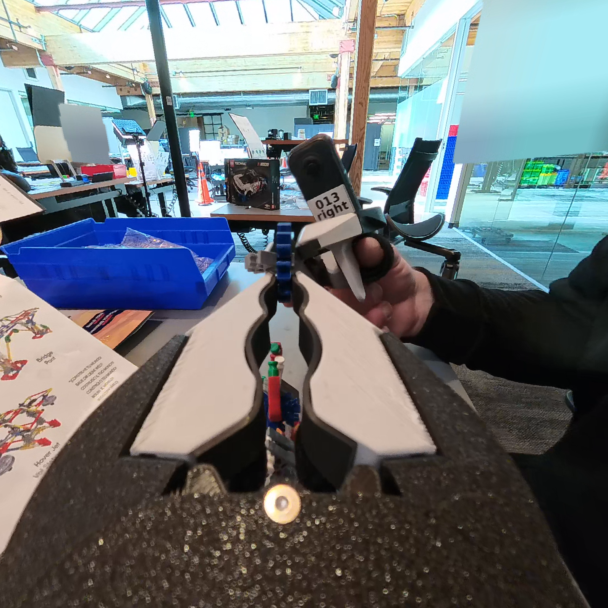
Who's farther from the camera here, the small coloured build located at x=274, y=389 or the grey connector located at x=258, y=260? the small coloured build
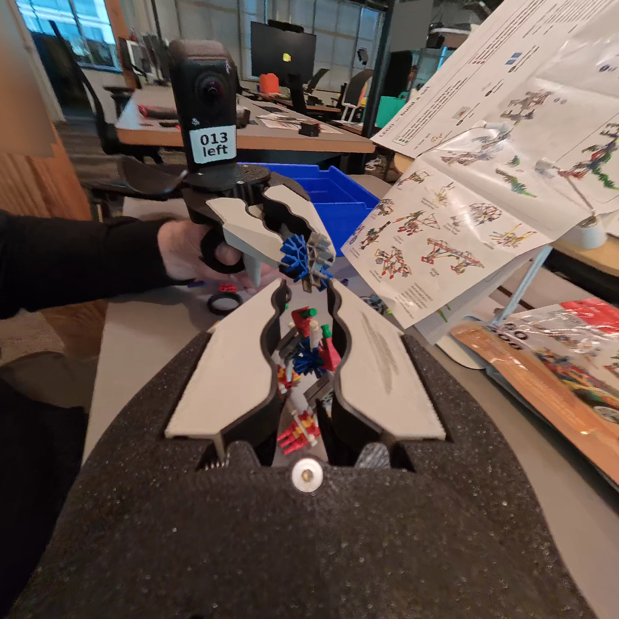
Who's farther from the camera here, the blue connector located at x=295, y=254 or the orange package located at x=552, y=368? the orange package
